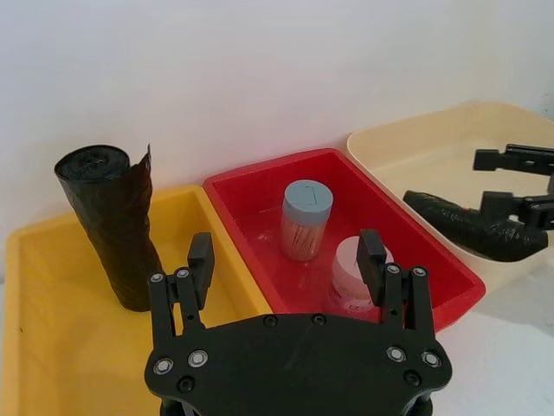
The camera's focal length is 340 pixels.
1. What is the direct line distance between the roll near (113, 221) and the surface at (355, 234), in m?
~0.279m
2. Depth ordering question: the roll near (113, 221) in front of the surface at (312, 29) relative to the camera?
Yes
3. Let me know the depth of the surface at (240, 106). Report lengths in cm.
~35.9cm
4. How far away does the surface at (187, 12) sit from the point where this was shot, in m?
~0.281m
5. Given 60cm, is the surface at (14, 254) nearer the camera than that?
Yes
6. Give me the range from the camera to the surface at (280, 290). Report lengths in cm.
~36.0cm
